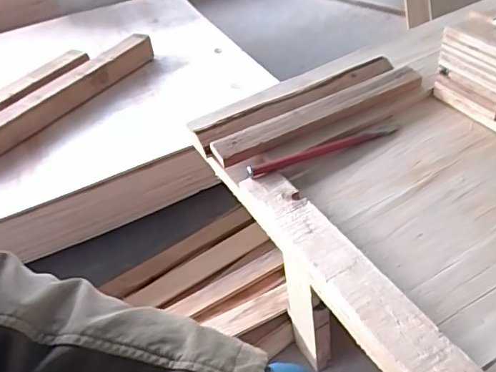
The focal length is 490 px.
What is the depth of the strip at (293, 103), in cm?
76.6
